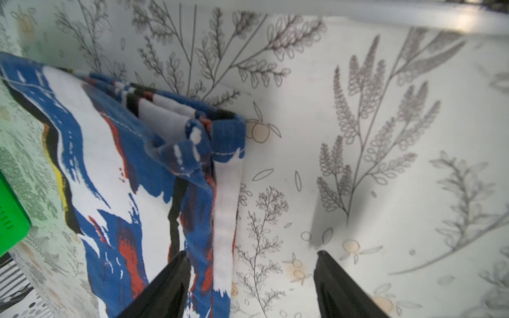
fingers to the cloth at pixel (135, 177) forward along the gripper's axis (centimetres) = 3.7
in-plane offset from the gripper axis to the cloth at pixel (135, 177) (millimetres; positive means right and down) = -78, -25
